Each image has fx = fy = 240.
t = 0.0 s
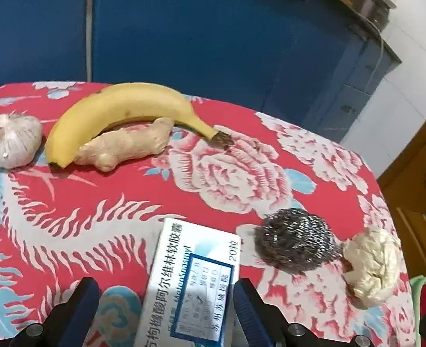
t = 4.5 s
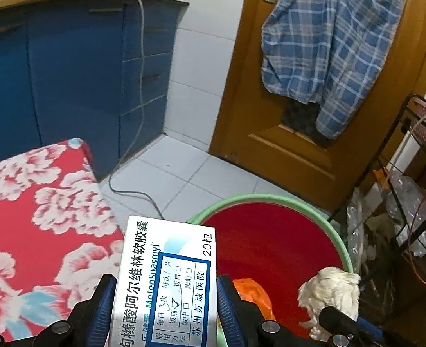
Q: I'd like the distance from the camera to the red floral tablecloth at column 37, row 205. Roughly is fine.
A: 223 mm
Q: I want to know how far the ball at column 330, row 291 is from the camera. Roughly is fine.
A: 169 mm
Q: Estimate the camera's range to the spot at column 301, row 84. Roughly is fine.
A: 910 mm
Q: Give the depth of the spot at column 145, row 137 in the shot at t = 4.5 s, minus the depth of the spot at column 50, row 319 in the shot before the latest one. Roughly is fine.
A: 1160 mm
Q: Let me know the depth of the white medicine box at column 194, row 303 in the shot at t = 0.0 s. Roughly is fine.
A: 111 mm
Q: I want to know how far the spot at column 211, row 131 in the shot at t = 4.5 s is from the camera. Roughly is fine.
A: 1301 mm
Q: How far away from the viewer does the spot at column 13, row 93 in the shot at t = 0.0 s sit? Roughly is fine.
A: 220 mm
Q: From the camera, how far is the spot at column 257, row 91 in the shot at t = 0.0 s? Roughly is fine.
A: 622 mm
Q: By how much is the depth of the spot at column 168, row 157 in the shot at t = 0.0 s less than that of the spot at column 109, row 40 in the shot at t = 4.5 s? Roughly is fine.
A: 478 mm
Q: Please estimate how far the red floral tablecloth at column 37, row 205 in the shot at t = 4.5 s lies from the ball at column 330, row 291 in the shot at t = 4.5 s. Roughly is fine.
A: 315 mm
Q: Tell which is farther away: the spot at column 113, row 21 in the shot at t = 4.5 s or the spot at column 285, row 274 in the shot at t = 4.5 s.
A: the spot at column 113, row 21 in the shot at t = 4.5 s
